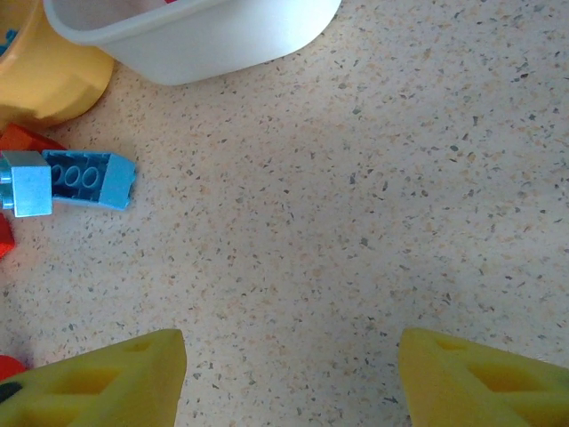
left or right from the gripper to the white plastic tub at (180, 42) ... Left.
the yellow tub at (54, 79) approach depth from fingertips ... 6.3 inches.
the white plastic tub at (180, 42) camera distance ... 6.7 inches.
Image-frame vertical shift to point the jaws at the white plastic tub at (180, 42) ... Up.
